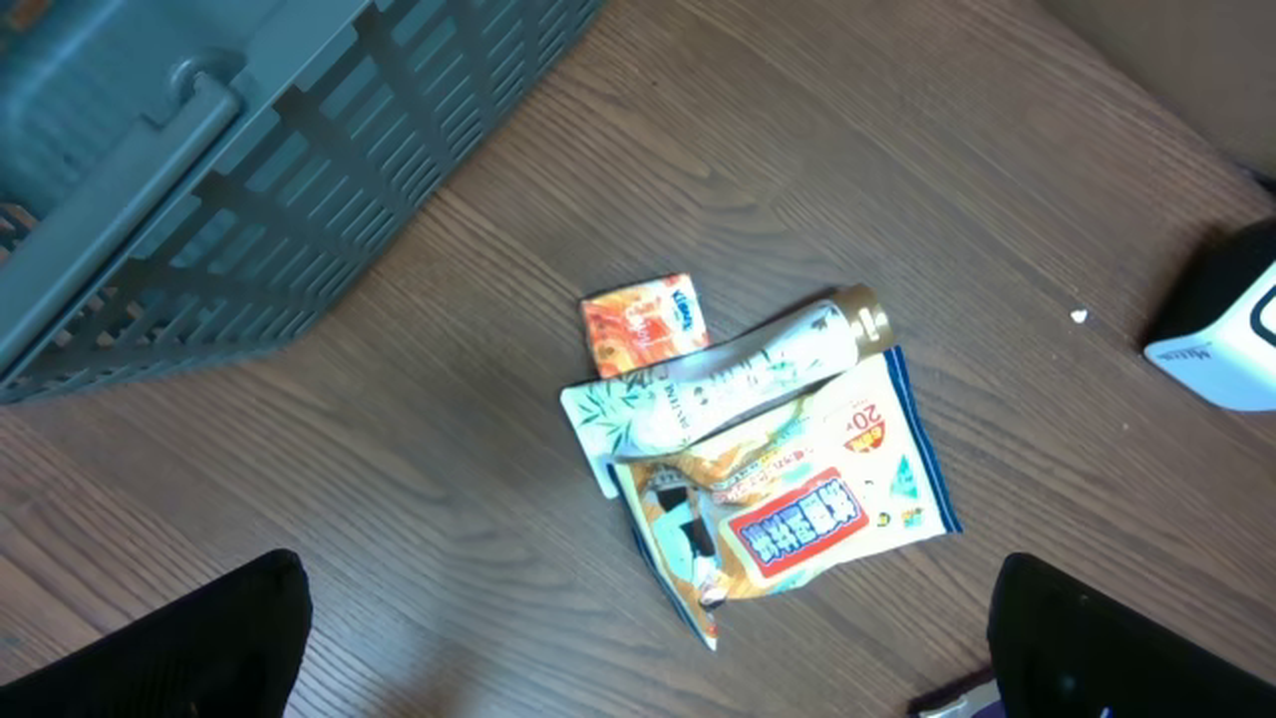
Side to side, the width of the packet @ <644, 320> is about 5.0 cm.
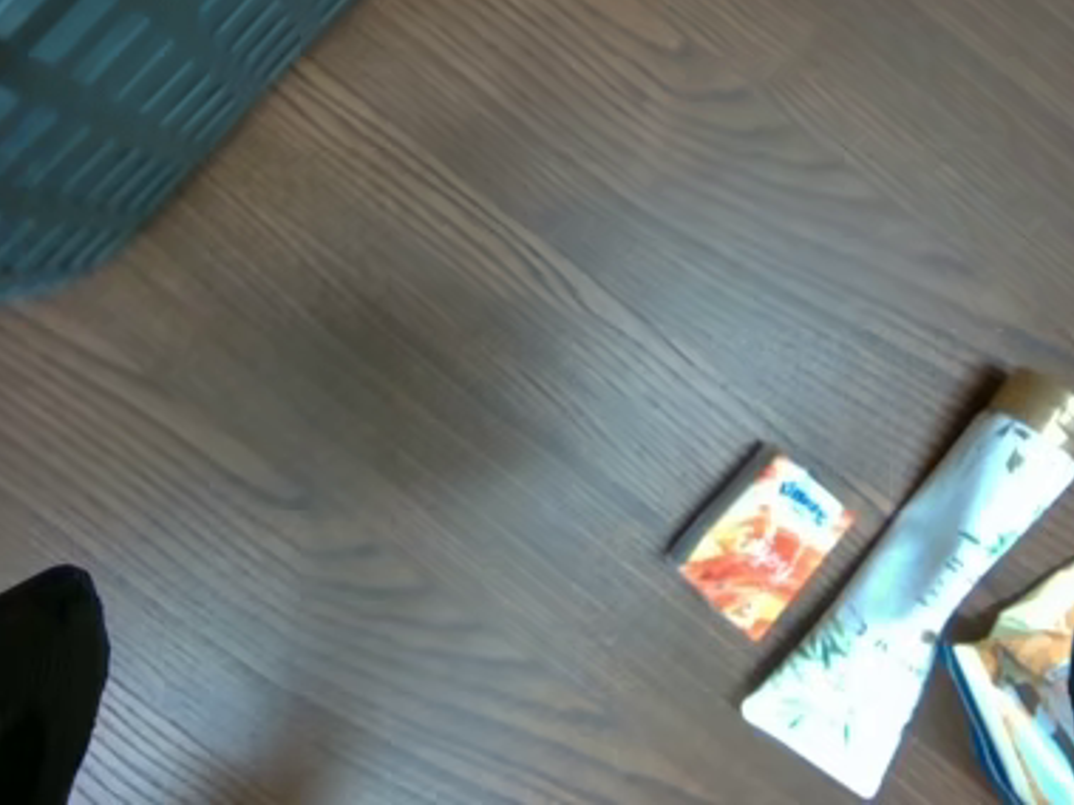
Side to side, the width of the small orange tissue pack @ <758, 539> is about 7.3 cm.
